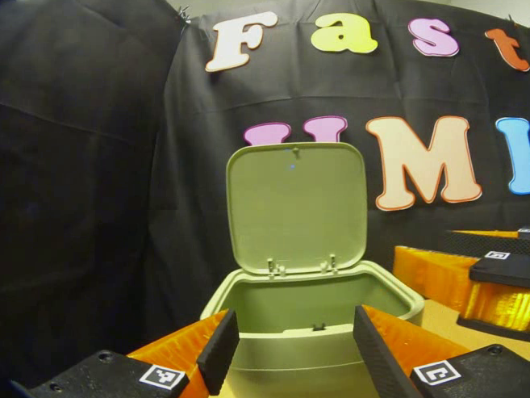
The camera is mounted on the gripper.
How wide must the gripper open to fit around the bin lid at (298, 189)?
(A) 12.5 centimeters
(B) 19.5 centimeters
(B)
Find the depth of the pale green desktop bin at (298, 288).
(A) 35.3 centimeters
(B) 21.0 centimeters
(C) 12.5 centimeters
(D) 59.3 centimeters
(A)
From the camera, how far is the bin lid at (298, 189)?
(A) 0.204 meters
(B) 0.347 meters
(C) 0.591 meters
(B)
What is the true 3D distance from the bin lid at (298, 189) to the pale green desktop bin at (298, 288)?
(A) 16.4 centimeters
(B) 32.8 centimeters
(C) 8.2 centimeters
(A)
